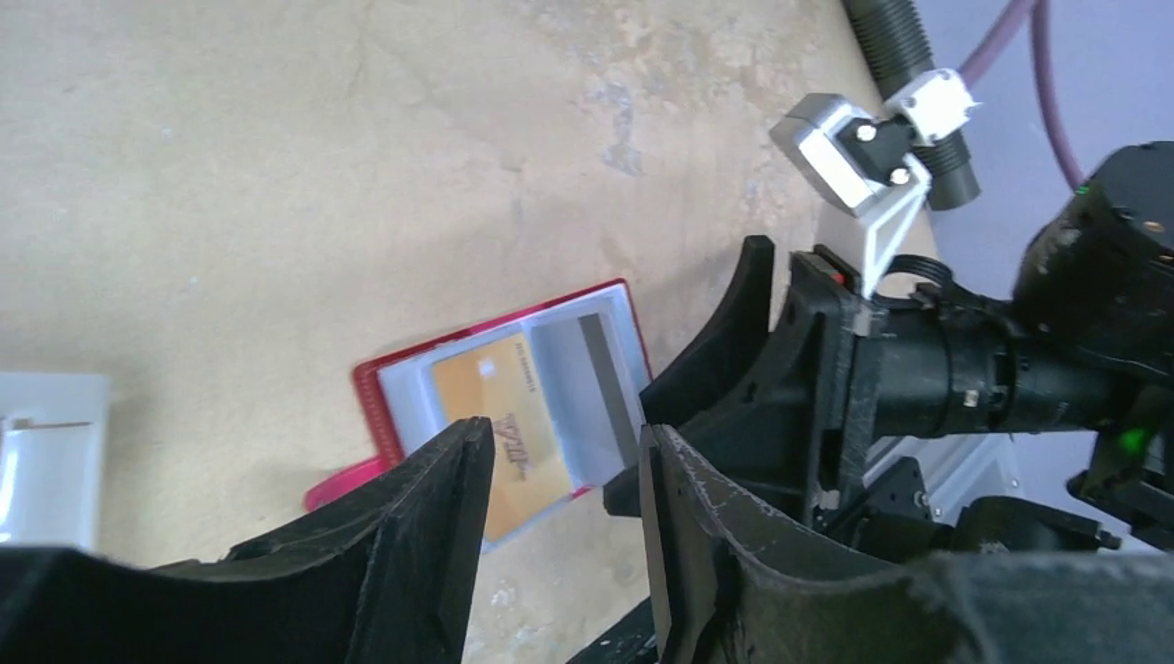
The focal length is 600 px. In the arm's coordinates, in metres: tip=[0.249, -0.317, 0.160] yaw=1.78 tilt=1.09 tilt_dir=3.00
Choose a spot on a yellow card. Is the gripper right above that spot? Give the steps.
Yellow card: at (486, 379)
Spot straight below the gripper: (401, 426)
Error right in the image: about 0.036 m
Error up in the image: about 0.022 m
Image right, in the arm's axes = (cos(yaw), sin(yaw)) = (cos(1.78), sin(1.78)) = (-0.208, 0.978)
Image up, in the arm's axes = (-sin(yaw), cos(yaw)) = (-0.978, -0.208)
Move = error right * image right + error up * image up = 0.036 * (-0.208, 0.978) + 0.022 * (-0.978, -0.208) = (-0.029, 0.031) m
Goal = tip + move = (0.249, -0.317) + (-0.029, 0.031) = (0.220, -0.286) m
Distance to move = sqrt((-0.029)^2 + 0.031^2) = 0.042 m
Lined up (within 0.02 m)? 0.042 >= 0.02, so no
